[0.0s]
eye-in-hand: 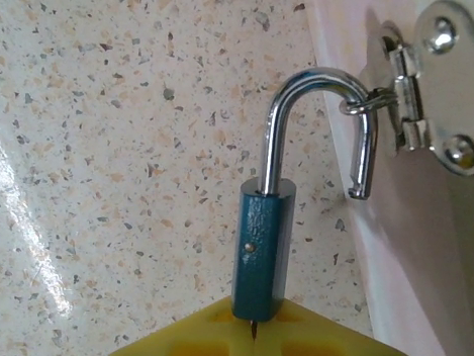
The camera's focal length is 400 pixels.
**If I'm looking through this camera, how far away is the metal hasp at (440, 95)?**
Approximately 0.054 m.

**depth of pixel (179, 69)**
It's about 0.121 m away.

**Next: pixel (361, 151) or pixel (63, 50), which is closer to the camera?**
Going with pixel (361, 151).

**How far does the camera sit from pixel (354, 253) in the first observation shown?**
That's 0.136 m.

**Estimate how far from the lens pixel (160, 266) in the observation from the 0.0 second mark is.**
About 0.132 m.

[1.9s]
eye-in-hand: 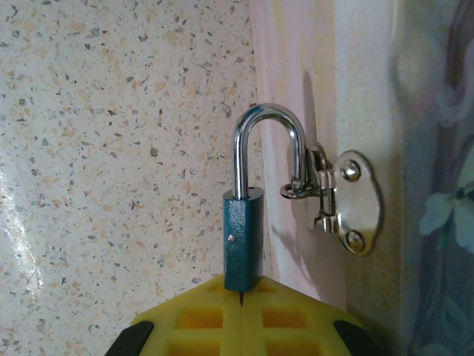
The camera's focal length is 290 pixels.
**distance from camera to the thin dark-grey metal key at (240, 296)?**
About 0.075 m from the camera.

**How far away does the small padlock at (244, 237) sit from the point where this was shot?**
The small padlock at (244, 237) sits about 0.075 m away.

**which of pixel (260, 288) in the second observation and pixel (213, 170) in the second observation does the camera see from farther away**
The more distant is pixel (213, 170) in the second observation.

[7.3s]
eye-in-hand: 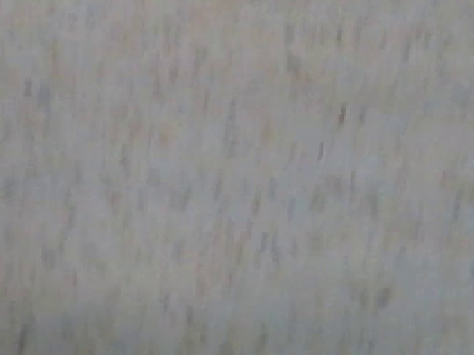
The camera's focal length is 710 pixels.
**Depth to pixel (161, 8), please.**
I'd say 0.249 m.

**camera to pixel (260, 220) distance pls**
The depth is 0.202 m.

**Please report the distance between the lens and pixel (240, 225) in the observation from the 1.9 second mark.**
0.075 m or so.

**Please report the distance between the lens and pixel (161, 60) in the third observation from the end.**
About 0.120 m.

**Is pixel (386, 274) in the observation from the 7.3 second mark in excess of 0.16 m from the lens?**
Yes

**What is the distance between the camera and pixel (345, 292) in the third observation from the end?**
Roughly 0.139 m.

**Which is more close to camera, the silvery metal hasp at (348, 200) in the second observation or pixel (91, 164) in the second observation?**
The nearer one is the silvery metal hasp at (348, 200) in the second observation.

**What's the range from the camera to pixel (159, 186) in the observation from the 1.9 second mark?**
It's roughly 0.127 m from the lens.

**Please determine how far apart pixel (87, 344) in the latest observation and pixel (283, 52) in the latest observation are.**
Around 0.124 m, point to point.

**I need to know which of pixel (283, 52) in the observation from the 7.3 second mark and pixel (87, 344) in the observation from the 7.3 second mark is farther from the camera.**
That's pixel (283, 52) in the observation from the 7.3 second mark.

